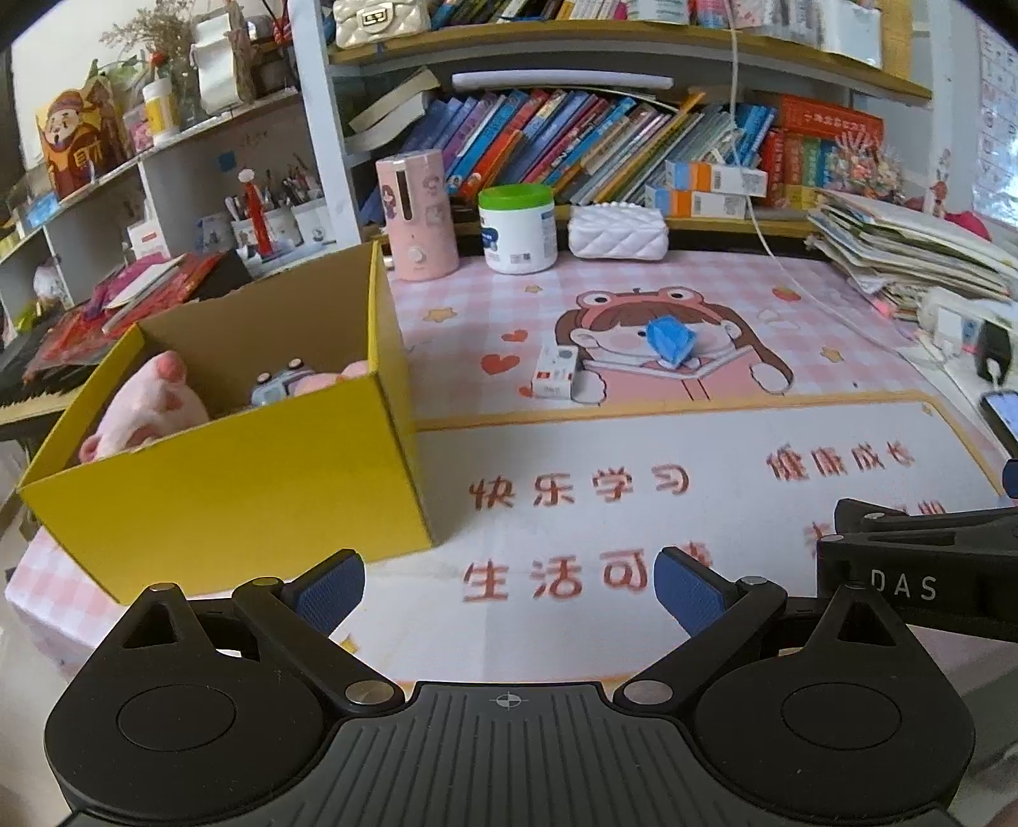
If the length of the white quilted bag at (602, 231) is found by multiplying the length of the red-and-white small box at (557, 363) by some factor, would a factor bigger than 1 be wrong?
=> no
Assuming x increases rightward, does the pink pig plush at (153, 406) have a smaller x-coordinate than the image's centre pixel?
=> yes
